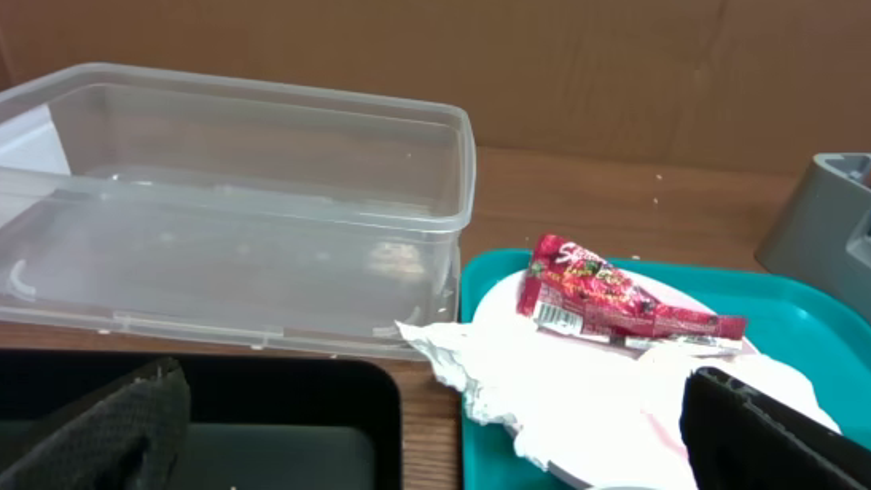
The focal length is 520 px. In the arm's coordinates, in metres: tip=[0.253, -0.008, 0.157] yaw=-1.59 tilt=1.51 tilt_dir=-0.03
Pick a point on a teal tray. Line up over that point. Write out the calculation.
Teal tray: at (809, 331)
Spot straight below the gripper: below the picture
Error right in the picture ≈ 0.303 m
Error up in the picture ≈ 0.220 m
Picture right, in the arm's axes = (cos(yaw), sin(yaw)) = (cos(-1.59), sin(-1.59)) = (-0.019, -1.000)
Picture up, in the arm's axes = (-sin(yaw), cos(yaw)) = (1.000, -0.019)
Move = error right · picture right + error up · picture up = 0.303 · (-0.019, -1.000) + 0.220 · (1.000, -0.019) = (0.214, -0.307) m
New position = tip + move = (0.253, -0.008) + (0.214, -0.307) = (0.467, -0.315) m
Distance to move = √(0.214² + (-0.307)²) = 0.374 m
Lined up to begin with (within 0.02 m)? 0.374 ≥ 0.02, so no
